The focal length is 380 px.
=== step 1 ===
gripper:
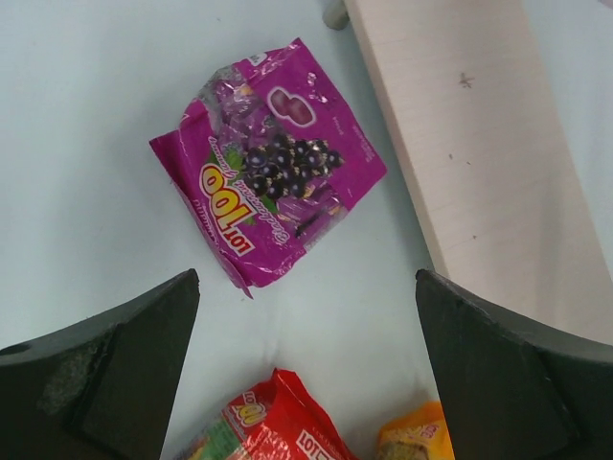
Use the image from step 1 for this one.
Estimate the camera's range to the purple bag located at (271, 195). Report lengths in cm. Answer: 27.4 cm
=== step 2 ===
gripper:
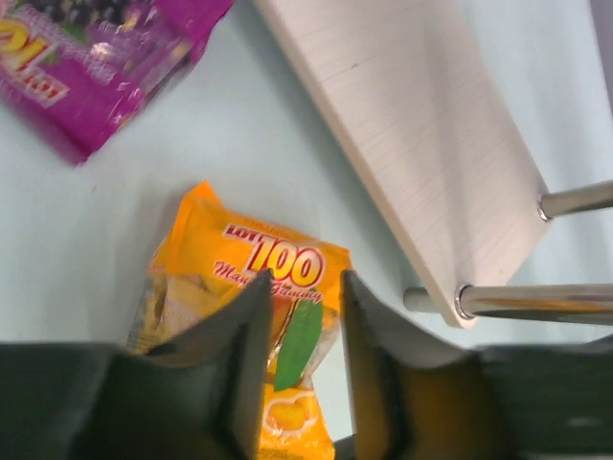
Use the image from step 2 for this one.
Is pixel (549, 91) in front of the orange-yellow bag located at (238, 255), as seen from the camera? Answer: no
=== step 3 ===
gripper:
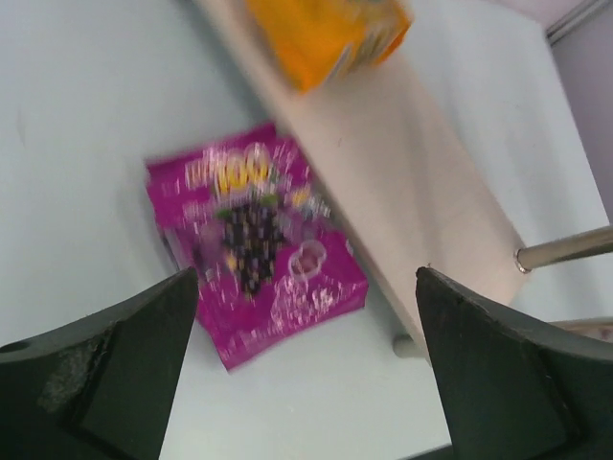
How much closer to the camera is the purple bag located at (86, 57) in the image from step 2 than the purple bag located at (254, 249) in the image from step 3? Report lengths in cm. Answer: 8.3 cm
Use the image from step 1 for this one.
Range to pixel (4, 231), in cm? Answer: 26.2 cm
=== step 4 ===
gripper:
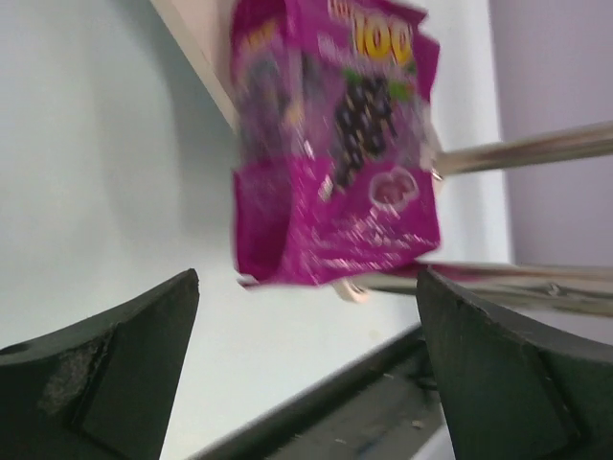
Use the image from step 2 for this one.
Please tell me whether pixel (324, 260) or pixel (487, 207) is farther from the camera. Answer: pixel (487, 207)
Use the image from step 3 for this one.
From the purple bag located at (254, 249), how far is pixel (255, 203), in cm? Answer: 3.9 cm
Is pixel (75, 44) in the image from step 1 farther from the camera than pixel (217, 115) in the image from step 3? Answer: no
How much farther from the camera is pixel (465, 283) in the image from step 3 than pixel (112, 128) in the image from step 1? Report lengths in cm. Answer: 8.3 cm
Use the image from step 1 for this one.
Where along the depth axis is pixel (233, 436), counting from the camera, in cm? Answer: 26.2 cm
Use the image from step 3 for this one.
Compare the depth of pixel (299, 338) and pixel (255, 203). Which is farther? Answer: pixel (299, 338)
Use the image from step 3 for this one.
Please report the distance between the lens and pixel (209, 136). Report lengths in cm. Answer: 37.1 cm
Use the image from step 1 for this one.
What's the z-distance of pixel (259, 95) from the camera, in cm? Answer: 28.3 cm
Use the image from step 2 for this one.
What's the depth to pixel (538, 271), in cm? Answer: 47.7 cm
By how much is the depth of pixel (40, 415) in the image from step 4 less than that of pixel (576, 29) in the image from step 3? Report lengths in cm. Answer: 72.5 cm
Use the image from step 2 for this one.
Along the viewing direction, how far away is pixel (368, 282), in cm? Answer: 34.9 cm
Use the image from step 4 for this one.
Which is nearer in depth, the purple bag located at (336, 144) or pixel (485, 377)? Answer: pixel (485, 377)
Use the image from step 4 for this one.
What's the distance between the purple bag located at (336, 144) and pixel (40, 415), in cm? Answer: 17.1 cm
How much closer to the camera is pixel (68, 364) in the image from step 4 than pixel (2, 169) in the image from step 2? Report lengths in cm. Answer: 15.9 cm
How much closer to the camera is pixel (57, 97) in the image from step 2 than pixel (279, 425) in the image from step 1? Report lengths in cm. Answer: 6.6 cm
